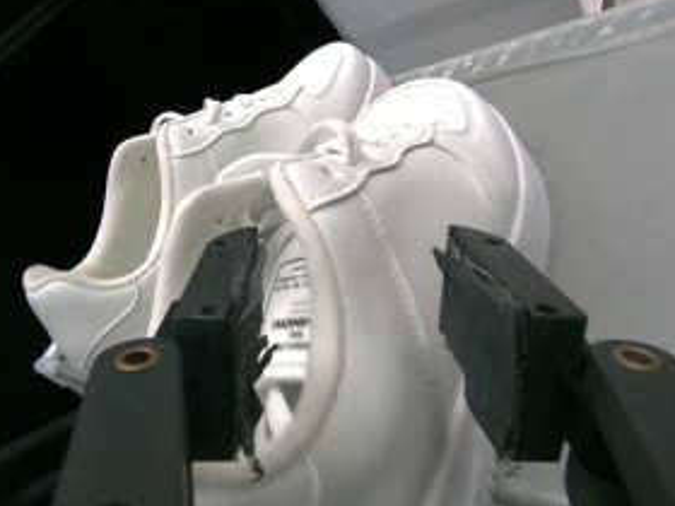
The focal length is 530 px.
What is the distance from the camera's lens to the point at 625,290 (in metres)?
0.192

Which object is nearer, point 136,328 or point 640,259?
point 640,259

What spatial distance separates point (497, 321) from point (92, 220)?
129.8 centimetres

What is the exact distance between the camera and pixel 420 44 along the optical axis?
160.1cm

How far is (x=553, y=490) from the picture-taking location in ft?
0.519

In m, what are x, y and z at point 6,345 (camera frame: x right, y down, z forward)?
(-0.719, 0.202, 1.096)

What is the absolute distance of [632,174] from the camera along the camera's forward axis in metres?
0.223

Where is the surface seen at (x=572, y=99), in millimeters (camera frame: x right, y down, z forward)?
(119, -78, 271)

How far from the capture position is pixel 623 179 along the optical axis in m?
0.224

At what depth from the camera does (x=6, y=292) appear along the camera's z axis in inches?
42.86

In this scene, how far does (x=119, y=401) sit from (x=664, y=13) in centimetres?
32.4

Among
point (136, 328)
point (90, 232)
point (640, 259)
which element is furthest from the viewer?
point (90, 232)

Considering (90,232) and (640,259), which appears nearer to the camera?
(640,259)

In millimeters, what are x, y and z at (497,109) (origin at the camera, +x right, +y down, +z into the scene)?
(90, -81, 299)

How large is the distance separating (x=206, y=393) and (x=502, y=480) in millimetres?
126

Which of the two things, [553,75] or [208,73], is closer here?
[553,75]

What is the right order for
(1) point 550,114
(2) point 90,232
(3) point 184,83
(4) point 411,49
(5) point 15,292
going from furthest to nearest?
(4) point 411,49 > (3) point 184,83 > (2) point 90,232 > (5) point 15,292 > (1) point 550,114

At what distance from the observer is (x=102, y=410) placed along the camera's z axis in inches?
2.31

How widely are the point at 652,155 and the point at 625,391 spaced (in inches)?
7.74

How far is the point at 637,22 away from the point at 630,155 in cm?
10.2

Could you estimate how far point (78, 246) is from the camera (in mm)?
1200

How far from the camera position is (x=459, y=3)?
1474 millimetres

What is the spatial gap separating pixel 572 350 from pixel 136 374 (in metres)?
0.058
